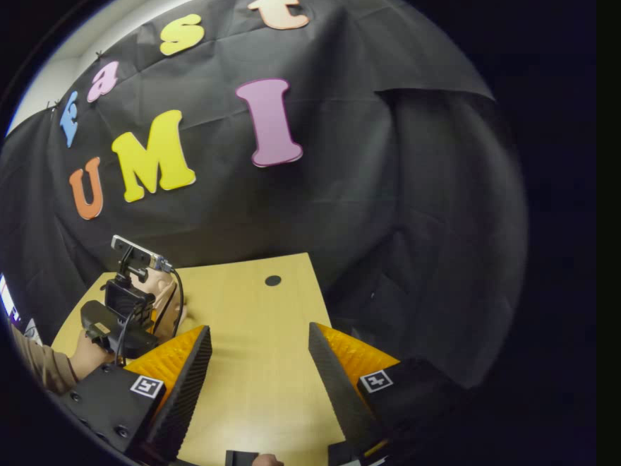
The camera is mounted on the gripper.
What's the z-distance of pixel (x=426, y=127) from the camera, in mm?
639 mm from the camera.

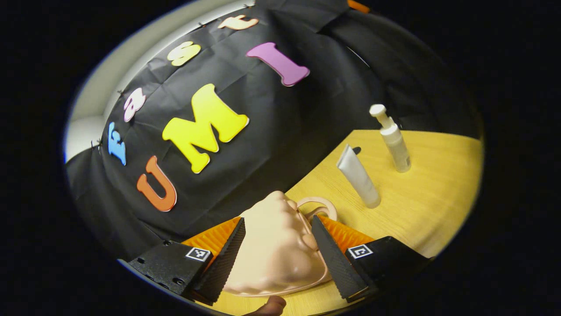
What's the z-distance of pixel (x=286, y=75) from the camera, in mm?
458 mm from the camera.

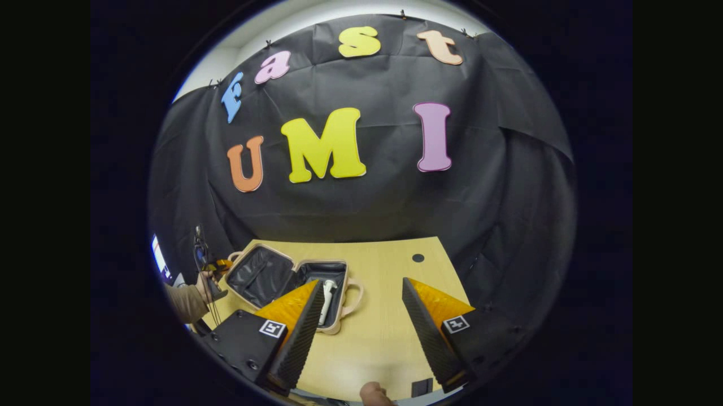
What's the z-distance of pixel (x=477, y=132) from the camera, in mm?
632 mm from the camera.

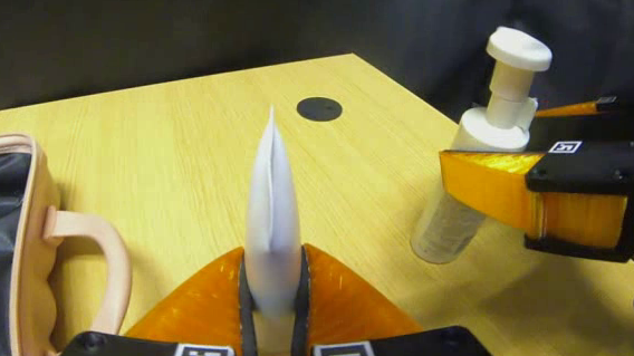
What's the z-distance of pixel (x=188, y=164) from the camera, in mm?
319 mm from the camera.

